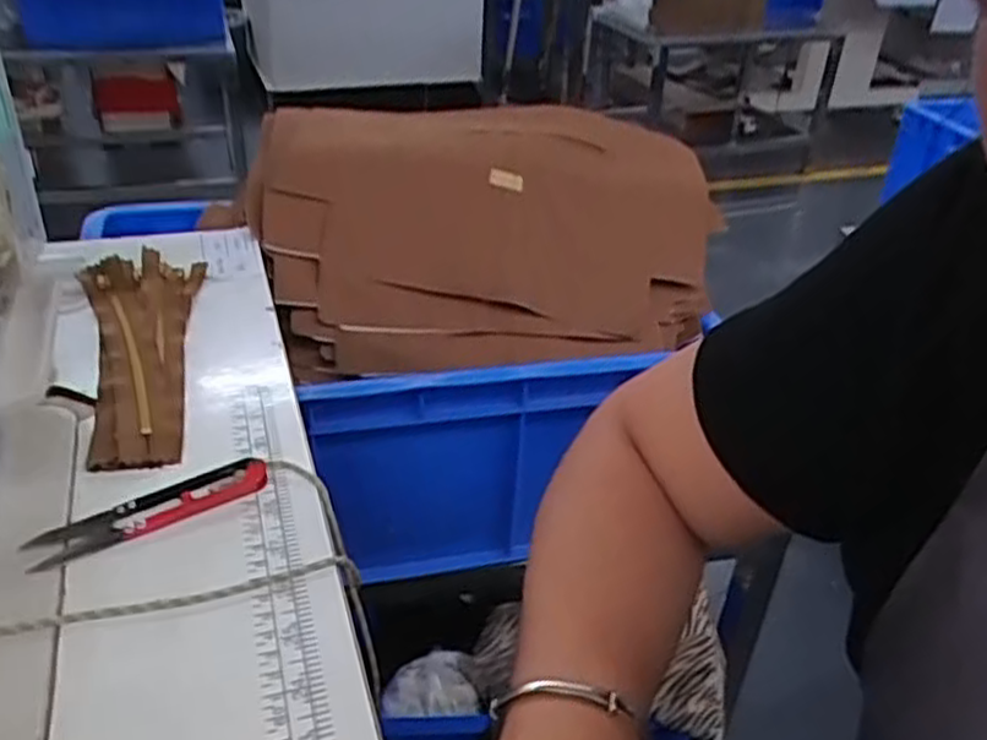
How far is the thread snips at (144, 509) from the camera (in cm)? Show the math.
Opposite edges: (29, 567), (268, 477)
Actual size ≈ 11.9 cm
Apparent size = sqrt((268 - 29)^2 + (567 - 477)^2) = 255 px
Focal length ≈ 870 px
Distance = focal length * actual size / apparent size = 870 * 11.9 / 255 = 40.6 cm
